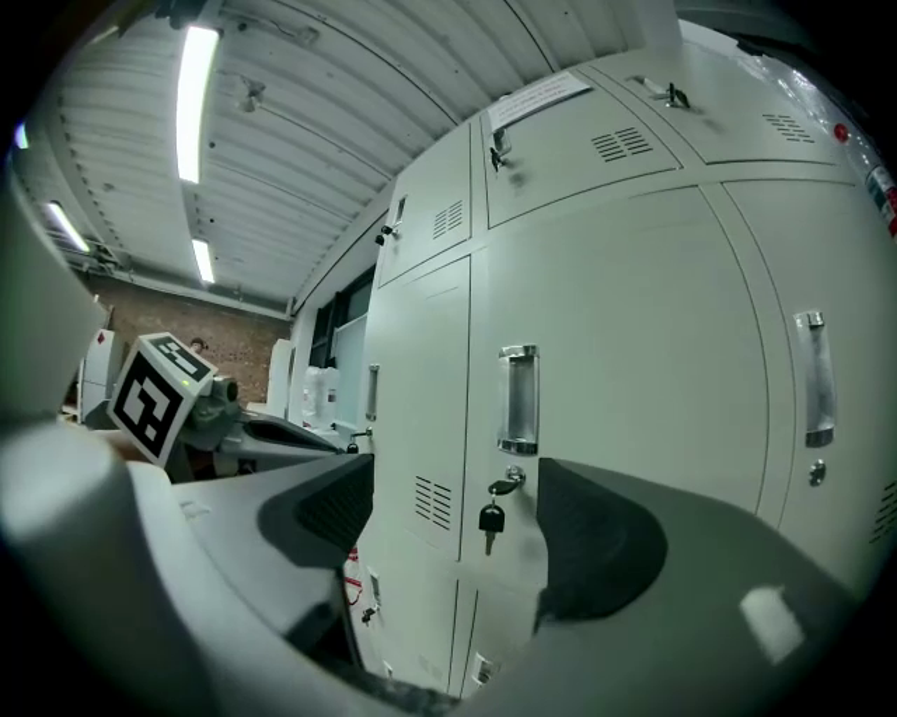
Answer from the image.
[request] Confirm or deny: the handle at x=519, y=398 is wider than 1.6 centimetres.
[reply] yes
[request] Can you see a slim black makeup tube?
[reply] no
